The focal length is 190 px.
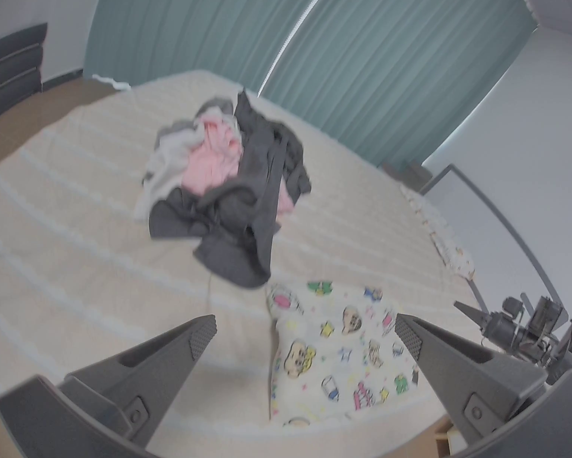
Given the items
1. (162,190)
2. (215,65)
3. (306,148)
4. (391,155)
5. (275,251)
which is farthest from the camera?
(391,155)

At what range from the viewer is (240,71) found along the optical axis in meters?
1.142

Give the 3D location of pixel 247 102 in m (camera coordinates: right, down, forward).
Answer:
(-0.109, -0.334, 0.455)

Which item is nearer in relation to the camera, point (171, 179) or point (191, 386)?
point (191, 386)

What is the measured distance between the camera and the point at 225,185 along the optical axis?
0.881ft

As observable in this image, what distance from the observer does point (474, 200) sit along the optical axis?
1.064 m

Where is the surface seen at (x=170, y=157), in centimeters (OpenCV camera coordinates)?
(-18.3, -10.9, 26.8)

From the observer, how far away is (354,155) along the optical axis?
47.59 inches

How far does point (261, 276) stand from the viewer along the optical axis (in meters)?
0.297

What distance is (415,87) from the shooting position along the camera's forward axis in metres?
1.120

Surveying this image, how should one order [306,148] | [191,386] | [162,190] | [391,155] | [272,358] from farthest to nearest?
1. [391,155]
2. [306,148]
3. [162,190]
4. [272,358]
5. [191,386]

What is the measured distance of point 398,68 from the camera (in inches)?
40.91

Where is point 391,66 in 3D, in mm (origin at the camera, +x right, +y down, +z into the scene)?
(765, -1227, 1038)

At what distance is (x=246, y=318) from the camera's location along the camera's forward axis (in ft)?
0.850

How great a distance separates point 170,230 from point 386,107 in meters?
1.741

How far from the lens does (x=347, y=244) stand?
496 mm

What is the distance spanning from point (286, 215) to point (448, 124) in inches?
79.25

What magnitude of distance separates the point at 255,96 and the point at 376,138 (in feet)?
3.651

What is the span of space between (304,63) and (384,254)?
1.381 metres

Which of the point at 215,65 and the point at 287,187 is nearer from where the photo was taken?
the point at 287,187

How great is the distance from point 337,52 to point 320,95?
0.346 metres

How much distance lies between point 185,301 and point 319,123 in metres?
1.583

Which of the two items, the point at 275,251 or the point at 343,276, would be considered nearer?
the point at 275,251
